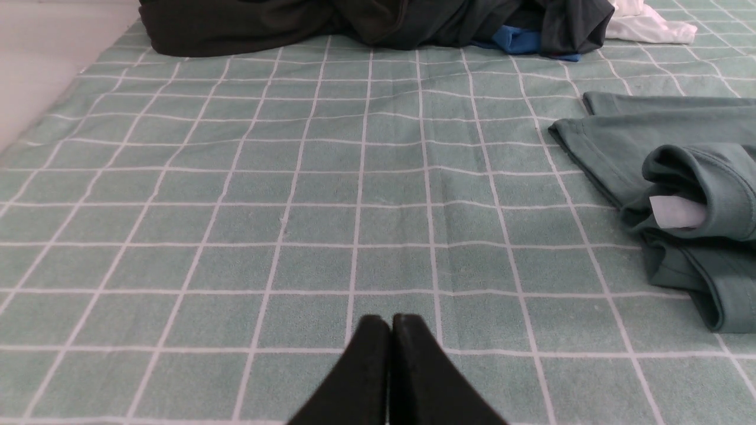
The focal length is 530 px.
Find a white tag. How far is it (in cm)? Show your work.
Location: (678, 213)
Edge pixels: (678, 196), (678, 228)
Size in pixels = 228 - 196 = 32 px
Real size: about 1.7 cm
Distance = focal length * real size / size in pixels = 530 * 1.7 / 32 = 28.2 cm
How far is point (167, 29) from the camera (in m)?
0.551
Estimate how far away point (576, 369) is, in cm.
26.0
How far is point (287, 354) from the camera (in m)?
0.268
